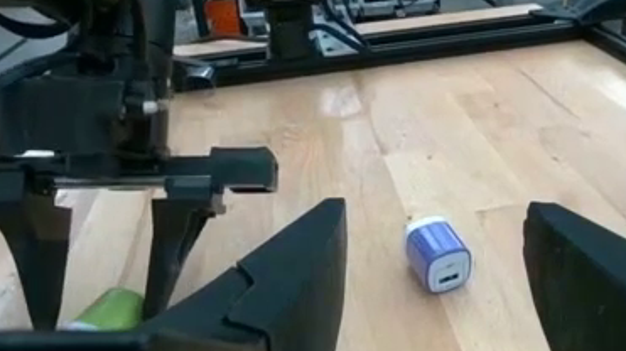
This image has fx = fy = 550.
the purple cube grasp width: 1.4 inches
